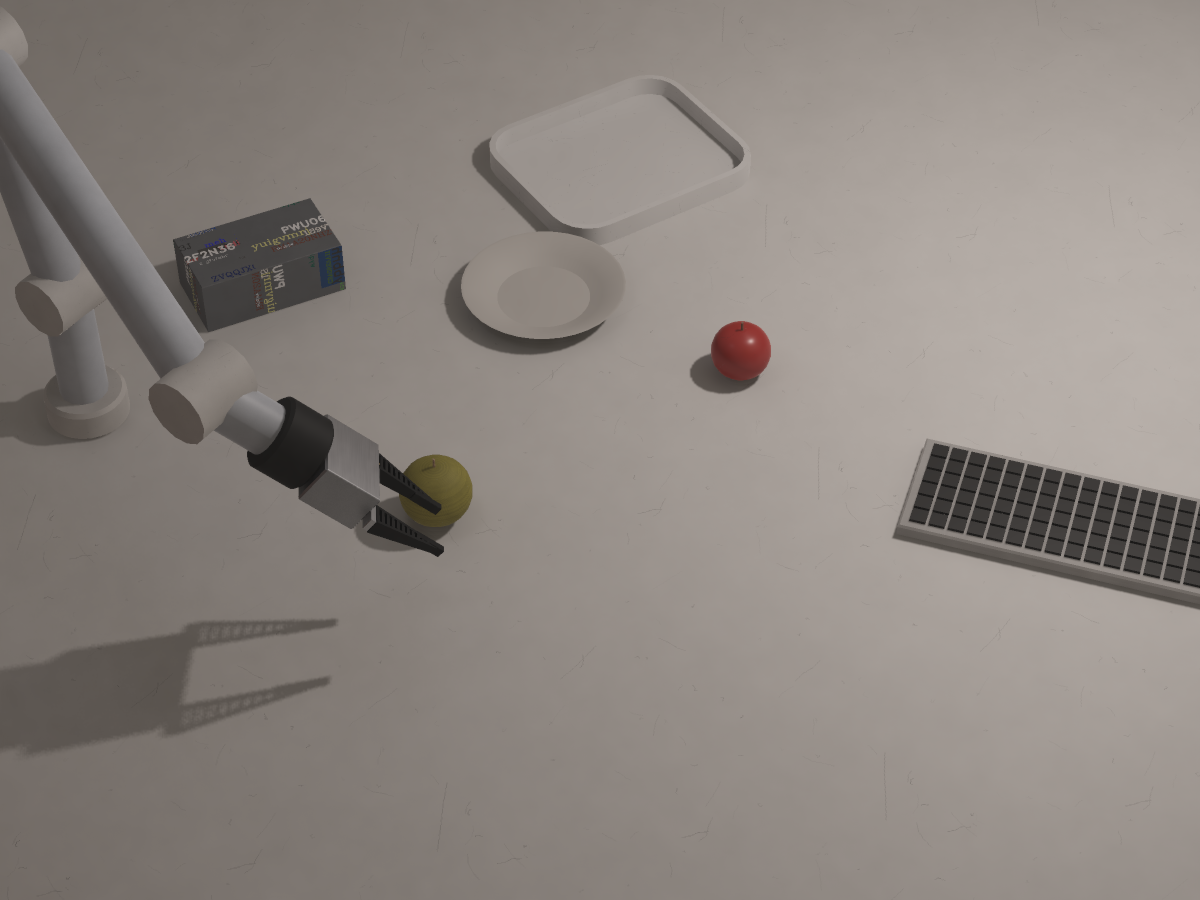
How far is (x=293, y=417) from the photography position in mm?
2099

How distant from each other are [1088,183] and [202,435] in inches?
45.87

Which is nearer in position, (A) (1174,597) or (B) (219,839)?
(B) (219,839)

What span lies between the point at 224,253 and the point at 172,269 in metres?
0.105

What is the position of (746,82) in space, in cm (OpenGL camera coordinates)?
(17.6, 44.0, -288.6)

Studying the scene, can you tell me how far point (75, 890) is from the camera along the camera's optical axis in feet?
6.746

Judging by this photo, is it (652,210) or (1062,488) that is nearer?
(1062,488)

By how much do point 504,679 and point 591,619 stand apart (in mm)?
109

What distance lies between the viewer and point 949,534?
2.335 meters

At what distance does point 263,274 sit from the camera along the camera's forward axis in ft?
8.360

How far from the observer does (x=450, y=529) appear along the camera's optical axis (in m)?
2.359

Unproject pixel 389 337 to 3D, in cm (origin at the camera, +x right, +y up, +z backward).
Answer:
(-22.4, 12.0, -256.0)

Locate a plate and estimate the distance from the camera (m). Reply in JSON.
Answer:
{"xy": [543, 285], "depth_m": 2.614}

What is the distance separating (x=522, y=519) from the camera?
236.9cm

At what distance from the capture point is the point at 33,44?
2942 millimetres

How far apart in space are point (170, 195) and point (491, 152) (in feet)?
1.205

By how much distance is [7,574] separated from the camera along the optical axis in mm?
2317

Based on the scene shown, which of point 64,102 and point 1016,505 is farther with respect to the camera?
point 64,102
